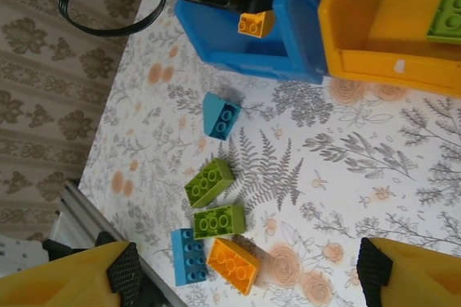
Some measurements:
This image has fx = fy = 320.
<question>Going to the green brick at (x=450, y=28) and then back again, does the gripper move rightward first, in the camera's view?</question>
<answer>Yes.</answer>
<question>Would a sideways shift to the camera's right take the gripper away from or toward the blue lego at (x=187, y=251)?</question>
<answer>Away from.</answer>
<question>Tapping the green brick at (x=450, y=28) on its right edge sends it which way, away from the centre or toward the centre of the image?</question>
<answer>Toward the centre.</answer>
<question>After a vertical cut through the gripper's center, which piece, right or left, should I keep to hold on to the blue lego at (x=187, y=251)?</question>
<answer>Left.</answer>
<question>If a waterline drawn on the image rose steadily from its bottom edge, which of the blue lego at (x=187, y=251) or the green brick at (x=450, y=28) would it reach first?</question>
<answer>The blue lego.</answer>
